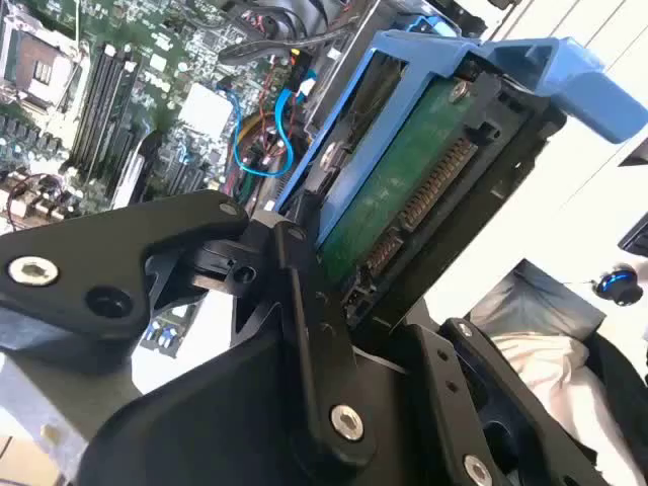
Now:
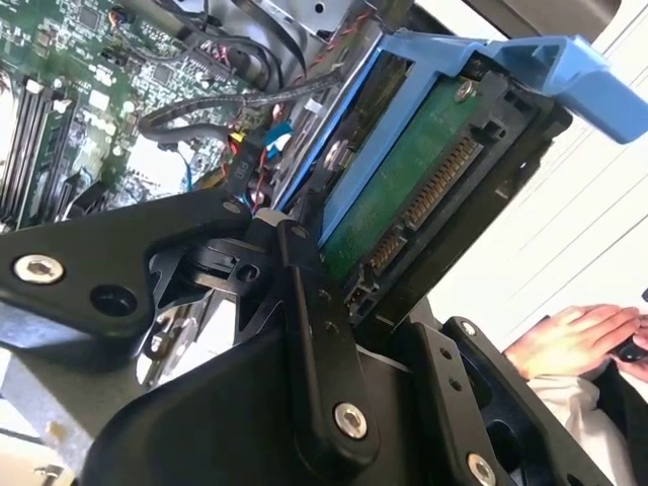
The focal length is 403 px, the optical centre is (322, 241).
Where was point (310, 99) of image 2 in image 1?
[332, 48]
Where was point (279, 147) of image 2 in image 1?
[306, 92]
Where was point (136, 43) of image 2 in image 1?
[190, 14]
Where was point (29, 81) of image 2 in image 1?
[108, 46]
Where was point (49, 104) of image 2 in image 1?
[119, 66]
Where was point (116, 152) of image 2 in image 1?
[170, 106]
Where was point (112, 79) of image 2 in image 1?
[170, 45]
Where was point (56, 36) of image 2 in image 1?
[127, 11]
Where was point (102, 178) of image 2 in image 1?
[158, 128]
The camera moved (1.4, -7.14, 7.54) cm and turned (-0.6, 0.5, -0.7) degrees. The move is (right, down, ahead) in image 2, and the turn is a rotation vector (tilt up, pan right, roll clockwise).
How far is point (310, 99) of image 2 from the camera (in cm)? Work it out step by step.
Match in image 1: (332, 48)
Lens distortion: small
Without the rotation = (332, 48) rotated by (0.6, -0.5, 0.7) degrees = (331, 43)
Parallax in y = 43 - 99 = -56 px
Pixels from centre = 43 - 241 = -198 px
Depth = (focal length * move down - pixels from centre * move ahead) / parallax = (403 * (-7.14) - (-198) * 7.54) / (-56) = (-2877.42 - (-1492.92)) / (-56) = -1384.5 / (-56) = 24.7 cm
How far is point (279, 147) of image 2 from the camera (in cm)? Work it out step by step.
Match in image 1: (306, 92)
Lens distortion: small
Without the rotation = (306, 92) rotated by (0.6, -0.5, 0.7) degrees = (304, 87)
Parallax in y = 87 - 147 = -60 px
Pixels from centre = 87 - 241 = -154 px
Depth = (focal length * move down - pixels from centre * move ahead) / parallax = (403 * (-7.14) - (-154) * 7.54) / (-60) = (-2877.42 - (-1161.16)) / (-60) = -1716.26 / (-60) = 28.6 cm
